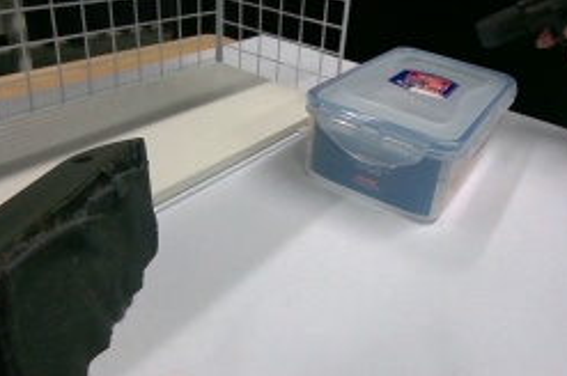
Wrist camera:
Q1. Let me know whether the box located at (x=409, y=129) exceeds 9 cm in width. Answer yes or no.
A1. Yes.

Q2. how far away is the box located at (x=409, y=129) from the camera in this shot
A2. ~13.0 in.

